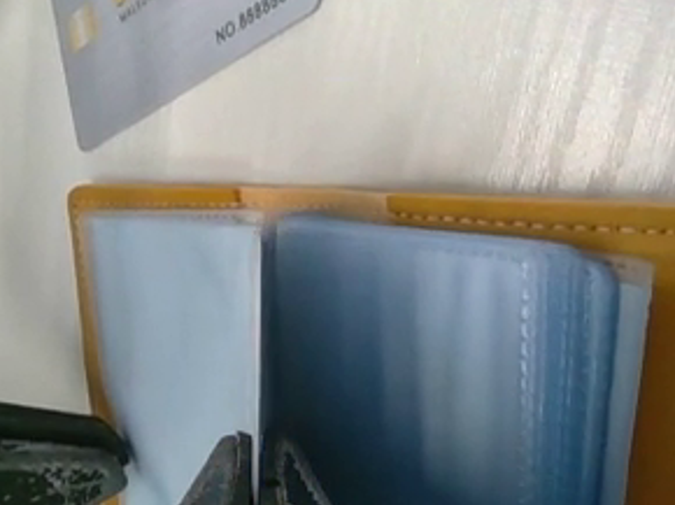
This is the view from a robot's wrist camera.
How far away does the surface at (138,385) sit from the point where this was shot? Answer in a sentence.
Looking through the camera, the surface at (138,385) is about 7.6 in away.
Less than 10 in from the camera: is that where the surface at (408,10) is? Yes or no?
Yes.
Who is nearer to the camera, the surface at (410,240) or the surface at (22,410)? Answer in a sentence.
Of the surface at (410,240) and the surface at (22,410), the one in front from the camera's view is the surface at (410,240).
